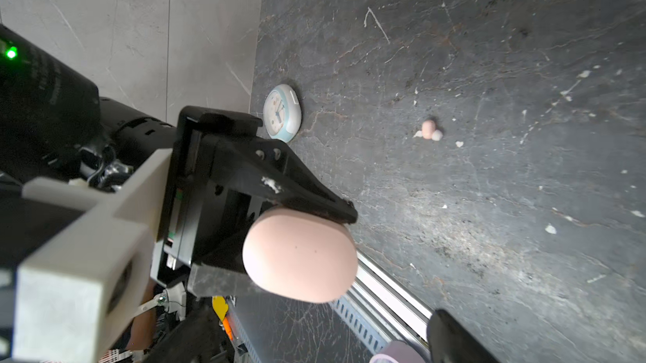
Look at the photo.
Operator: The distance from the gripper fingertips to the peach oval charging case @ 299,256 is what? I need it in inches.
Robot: 1.5
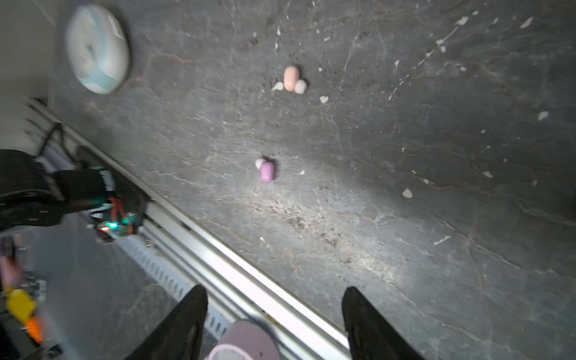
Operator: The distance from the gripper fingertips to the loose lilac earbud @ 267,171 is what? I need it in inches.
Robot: 5.5
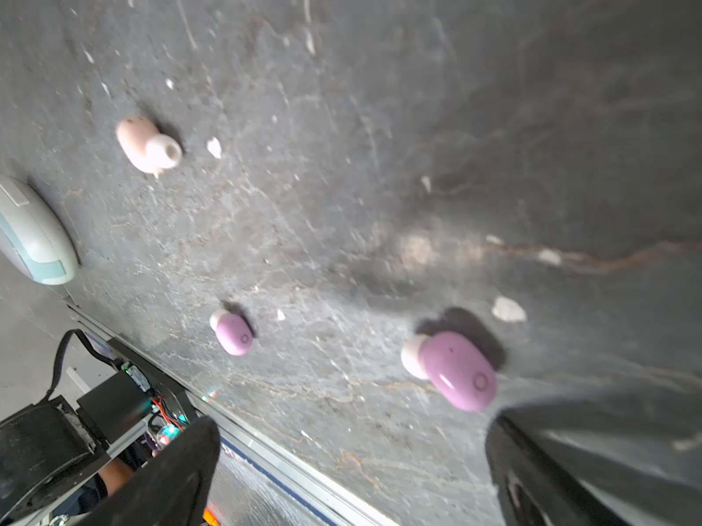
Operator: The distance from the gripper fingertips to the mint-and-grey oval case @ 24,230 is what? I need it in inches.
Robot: 14.4
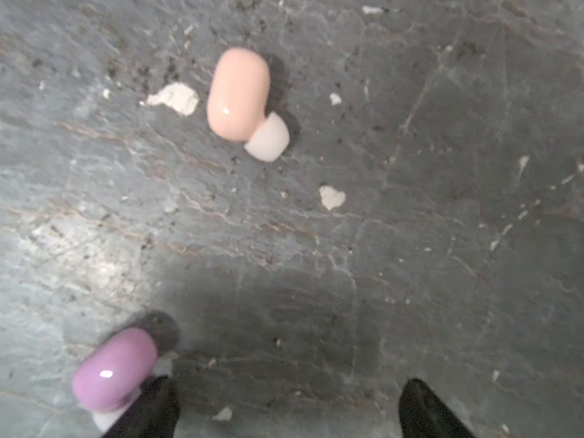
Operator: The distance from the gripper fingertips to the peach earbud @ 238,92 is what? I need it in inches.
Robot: 3.1
